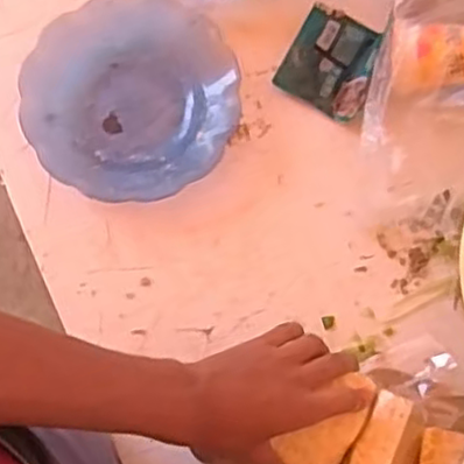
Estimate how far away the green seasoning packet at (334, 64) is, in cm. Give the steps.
Edges: (355, 19), (307, 105)
True size ≈ 8.7 cm
Size in the image = √((355 - 307)² + (105 - 19)²) = 98 px
Focal length ≈ 780 px
Distance = focal length · true size / size in the image = 780 · 8.7 / 98 = 69.2 cm
